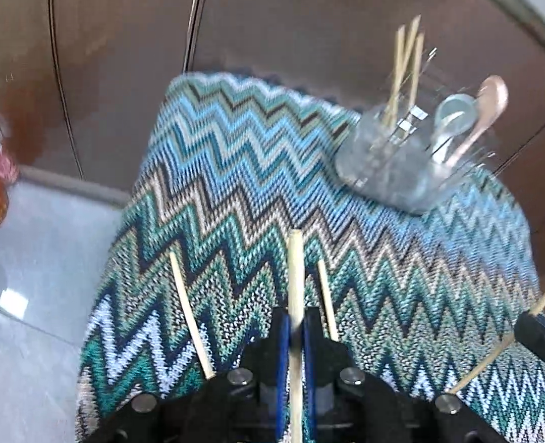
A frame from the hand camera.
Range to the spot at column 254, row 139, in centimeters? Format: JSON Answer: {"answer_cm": 34.9}
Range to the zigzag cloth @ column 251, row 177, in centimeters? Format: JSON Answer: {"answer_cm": 31.8}
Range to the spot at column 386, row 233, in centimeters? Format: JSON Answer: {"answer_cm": 33.0}
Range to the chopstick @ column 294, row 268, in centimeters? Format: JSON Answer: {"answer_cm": 12.8}
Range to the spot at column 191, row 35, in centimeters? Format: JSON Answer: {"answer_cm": 36.6}
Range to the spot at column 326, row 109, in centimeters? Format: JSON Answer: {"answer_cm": 41.8}
